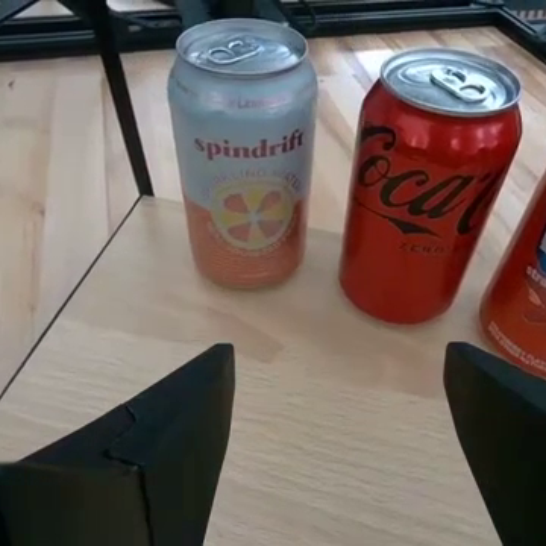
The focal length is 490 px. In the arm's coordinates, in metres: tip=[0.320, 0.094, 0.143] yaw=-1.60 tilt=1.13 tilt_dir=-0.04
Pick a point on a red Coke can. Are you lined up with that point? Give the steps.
Red Coke can: pixel (440, 126)
Spot straight below the gripper: (319, 528)
Gap right in the picture ~ 0.040 m
Gap up in the picture ~ 0.101 m
Picture right, in the arm's axes = (cos(yaw), sin(yaw)) = (cos(-1.60), sin(-1.60)) = (-0.029, -1.000)
Picture up, in the arm's axes = (-sin(yaw), cos(yaw)) = (1.000, -0.029)
Move = gap right * picture right + gap up * picture up = 0.040 * (-0.029, -1.000) + 0.101 * (1.000, -0.029) = (0.100, -0.043) m
Goal = tip + move = (0.320, 0.094) + (0.100, -0.043) = (0.420, 0.051) m
Distance to move = sqrt(0.100**2 + (-0.043)**2) = 0.109 m
Lined up (within 0.02 m)? 0.109 >= 0.02, so no
